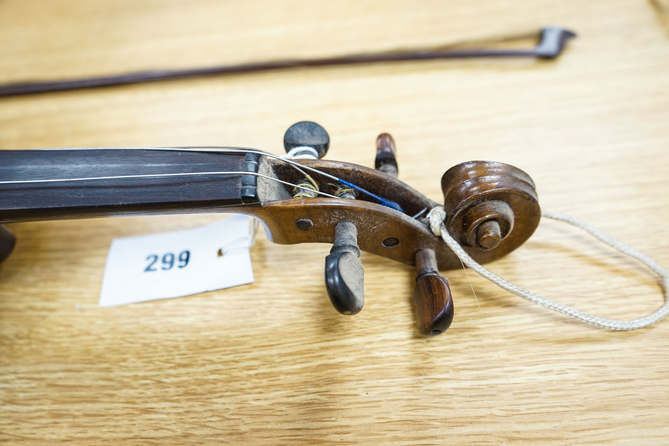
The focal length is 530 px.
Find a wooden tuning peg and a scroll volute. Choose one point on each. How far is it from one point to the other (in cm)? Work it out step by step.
Wooden tuning peg: pixel (386, 155), depth ≈ 26.1 cm
Scroll volute: pixel (490, 206), depth ≈ 21.6 cm
Offset across the image ≈ 4.6 cm
Depth offset = 26.1 − 21.6 = 4.5 cm
Total distance = √(offset across the image² + depth offset²) = √(4.6² + 4.5²) = 6.4 cm
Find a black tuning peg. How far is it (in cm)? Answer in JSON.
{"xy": [345, 271], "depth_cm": 19.9}
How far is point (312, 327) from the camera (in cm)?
25.8
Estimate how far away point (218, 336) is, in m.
0.261
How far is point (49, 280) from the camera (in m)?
0.292
